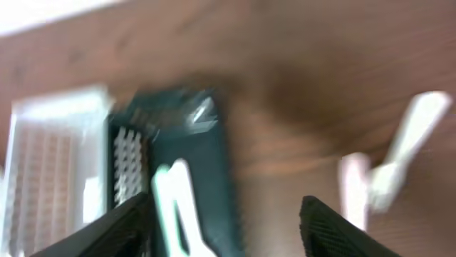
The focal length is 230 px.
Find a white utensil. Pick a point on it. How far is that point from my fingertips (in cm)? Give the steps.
Where the fingertips would meet: at (225, 212), depth ≈ 9.5 cm
White utensil: at (429, 104), depth ≈ 27.3 cm
Ahead = object depth - fingertip depth = 27.3 - 9.5 = 17.8 cm
Right of the fingertips ≈ 24.3 cm
Down from the fingertips ≈ -6.2 cm
Total distance = √(ahead² + right² + down²) = √(17.8² + 24.3² + (-6.2)²) = 30.8 cm
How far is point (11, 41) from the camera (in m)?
0.410
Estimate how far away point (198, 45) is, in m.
0.345
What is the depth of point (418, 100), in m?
0.276
